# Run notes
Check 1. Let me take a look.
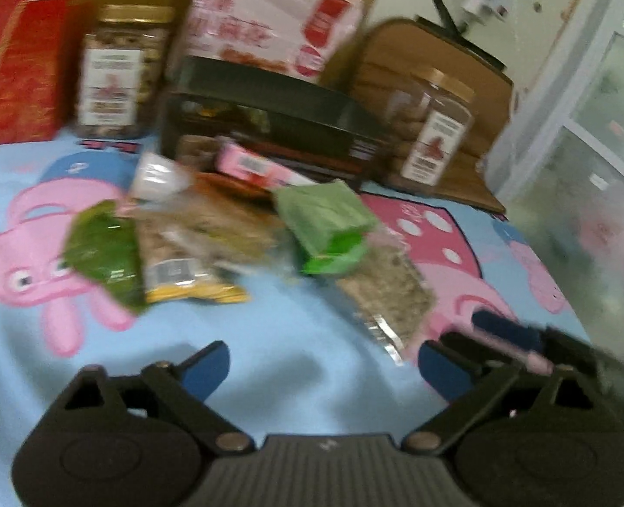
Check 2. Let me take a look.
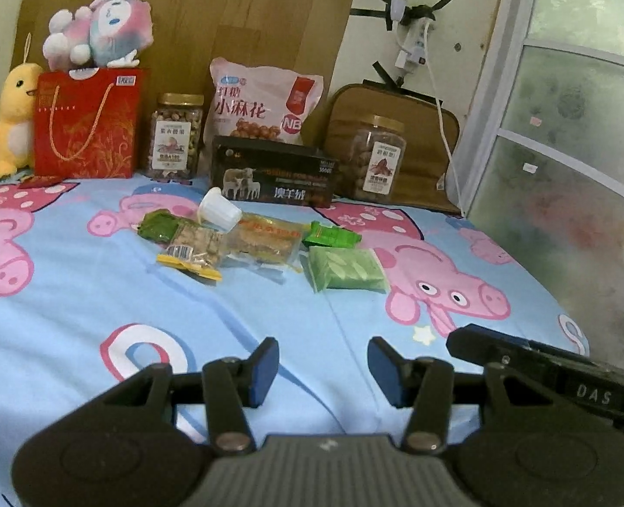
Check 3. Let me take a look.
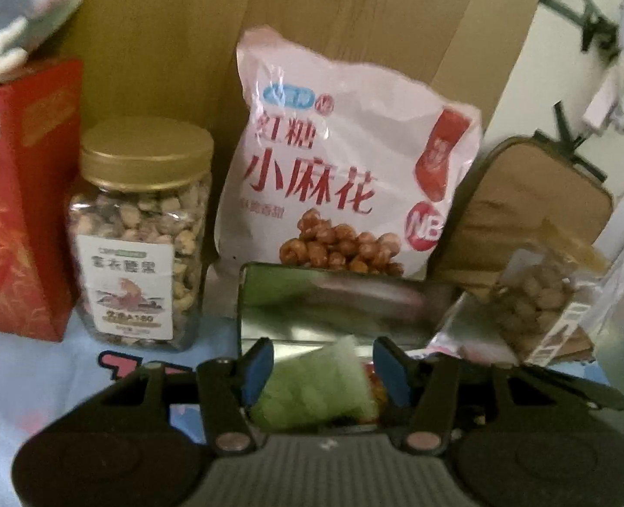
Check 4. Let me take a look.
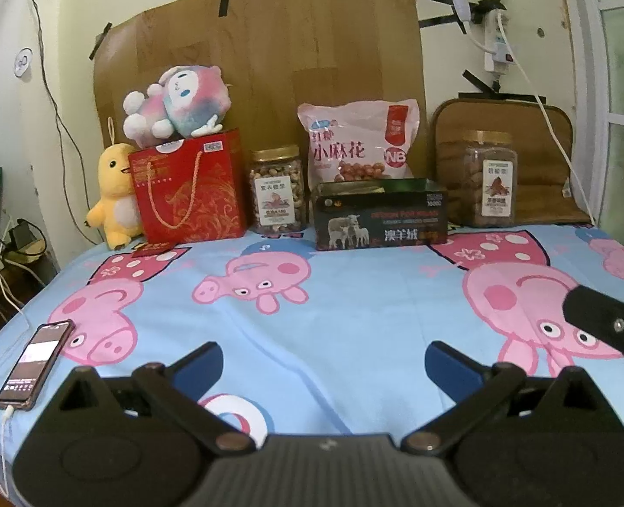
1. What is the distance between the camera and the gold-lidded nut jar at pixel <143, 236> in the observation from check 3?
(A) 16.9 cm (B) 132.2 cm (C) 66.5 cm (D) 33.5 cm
A
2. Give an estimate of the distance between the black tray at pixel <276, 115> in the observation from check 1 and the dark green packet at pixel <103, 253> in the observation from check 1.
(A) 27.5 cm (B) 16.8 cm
B
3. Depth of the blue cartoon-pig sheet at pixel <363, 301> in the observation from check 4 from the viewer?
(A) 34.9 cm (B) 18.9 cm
A
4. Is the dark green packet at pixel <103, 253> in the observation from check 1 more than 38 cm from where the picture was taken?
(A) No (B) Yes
A
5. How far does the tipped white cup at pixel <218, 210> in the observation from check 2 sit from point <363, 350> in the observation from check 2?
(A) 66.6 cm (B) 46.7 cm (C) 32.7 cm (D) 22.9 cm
D
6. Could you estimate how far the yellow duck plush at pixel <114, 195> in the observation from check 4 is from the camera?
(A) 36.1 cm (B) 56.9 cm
B
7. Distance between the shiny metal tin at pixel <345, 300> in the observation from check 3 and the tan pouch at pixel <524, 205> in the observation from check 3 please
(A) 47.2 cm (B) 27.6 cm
B
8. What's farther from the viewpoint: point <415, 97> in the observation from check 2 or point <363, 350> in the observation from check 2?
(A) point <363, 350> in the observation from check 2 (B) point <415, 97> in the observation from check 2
B
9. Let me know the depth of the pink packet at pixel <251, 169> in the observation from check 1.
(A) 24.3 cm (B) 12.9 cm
A
